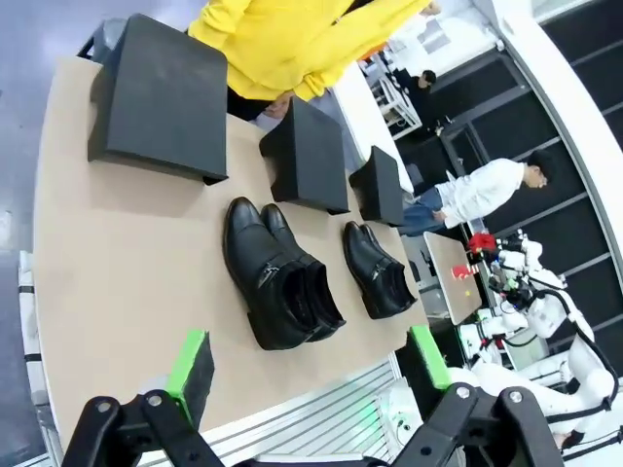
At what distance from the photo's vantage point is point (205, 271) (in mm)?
528

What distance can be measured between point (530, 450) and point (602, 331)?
4516 mm

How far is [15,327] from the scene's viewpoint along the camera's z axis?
835 mm

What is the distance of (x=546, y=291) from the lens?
1.007 m

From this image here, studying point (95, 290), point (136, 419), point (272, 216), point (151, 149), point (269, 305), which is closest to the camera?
point (136, 419)

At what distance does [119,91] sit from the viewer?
15.92 inches

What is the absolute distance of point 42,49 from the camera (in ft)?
3.801

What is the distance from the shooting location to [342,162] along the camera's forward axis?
886 millimetres

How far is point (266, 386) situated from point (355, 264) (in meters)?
0.441

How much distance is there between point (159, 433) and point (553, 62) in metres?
4.879

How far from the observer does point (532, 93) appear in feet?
11.805

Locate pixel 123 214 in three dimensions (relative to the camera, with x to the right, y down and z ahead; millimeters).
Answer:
(-260, -34, 442)

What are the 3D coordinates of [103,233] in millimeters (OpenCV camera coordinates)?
(-270, -6, 407)

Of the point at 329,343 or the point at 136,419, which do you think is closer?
the point at 136,419

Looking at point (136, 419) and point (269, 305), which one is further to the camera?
point (269, 305)

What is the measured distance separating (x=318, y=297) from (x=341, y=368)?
0.221 meters

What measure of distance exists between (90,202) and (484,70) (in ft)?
16.390

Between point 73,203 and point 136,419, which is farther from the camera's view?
point 73,203

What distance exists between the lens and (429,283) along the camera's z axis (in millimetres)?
2054

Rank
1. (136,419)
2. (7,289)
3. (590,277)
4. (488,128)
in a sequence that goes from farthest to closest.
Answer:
1. (488,128)
2. (590,277)
3. (7,289)
4. (136,419)

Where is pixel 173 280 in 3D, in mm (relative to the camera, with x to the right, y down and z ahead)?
(-194, 59, 473)

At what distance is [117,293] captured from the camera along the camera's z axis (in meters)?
0.395

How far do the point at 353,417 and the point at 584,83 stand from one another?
4.500 meters
